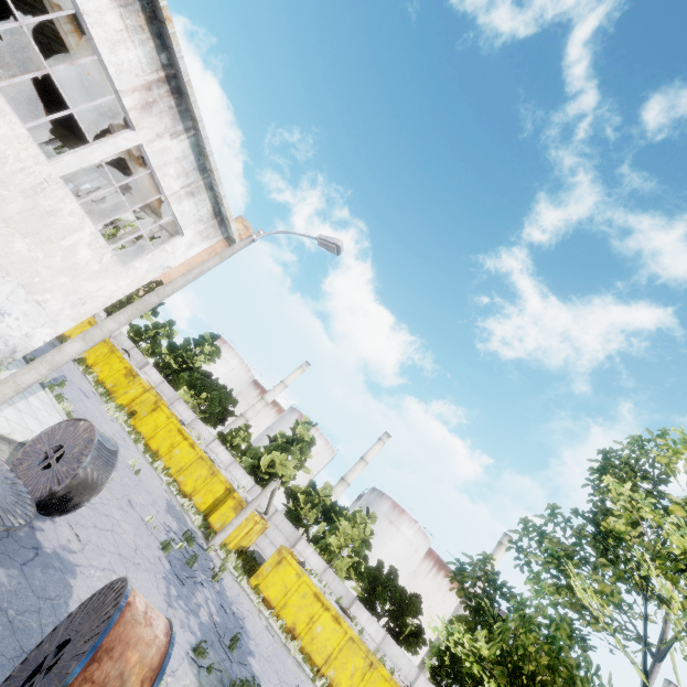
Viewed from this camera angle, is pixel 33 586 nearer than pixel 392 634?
Yes

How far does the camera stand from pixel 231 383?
73.0m

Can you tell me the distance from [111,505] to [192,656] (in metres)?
5.78

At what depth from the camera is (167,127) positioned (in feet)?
38.1

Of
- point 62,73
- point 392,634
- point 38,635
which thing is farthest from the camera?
point 392,634

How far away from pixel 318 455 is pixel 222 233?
177 feet

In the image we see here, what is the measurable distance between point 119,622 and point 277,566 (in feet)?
64.1

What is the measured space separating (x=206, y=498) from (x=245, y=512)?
4488 mm

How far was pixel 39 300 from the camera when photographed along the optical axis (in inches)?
464

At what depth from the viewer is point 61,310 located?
41.1 ft

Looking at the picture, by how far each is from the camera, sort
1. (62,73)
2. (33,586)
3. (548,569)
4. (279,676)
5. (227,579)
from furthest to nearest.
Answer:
(62,73), (227,579), (279,676), (548,569), (33,586)

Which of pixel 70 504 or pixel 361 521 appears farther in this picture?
pixel 361 521

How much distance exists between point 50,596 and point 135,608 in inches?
163

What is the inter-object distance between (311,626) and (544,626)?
17.6m

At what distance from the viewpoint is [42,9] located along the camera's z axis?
1560 cm

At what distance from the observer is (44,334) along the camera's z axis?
12.6 meters

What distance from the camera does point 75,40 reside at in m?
11.0

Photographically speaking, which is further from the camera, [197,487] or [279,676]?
[197,487]

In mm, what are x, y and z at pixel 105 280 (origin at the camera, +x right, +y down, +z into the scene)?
(-8820, -2313, 13065)

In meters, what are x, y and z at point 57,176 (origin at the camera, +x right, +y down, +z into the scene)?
(-8.29, -4.82, 10.27)

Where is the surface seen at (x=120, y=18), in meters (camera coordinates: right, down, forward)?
(-5.86, -8.53, 9.32)

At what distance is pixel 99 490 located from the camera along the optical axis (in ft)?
27.1

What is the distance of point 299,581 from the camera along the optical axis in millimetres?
20238
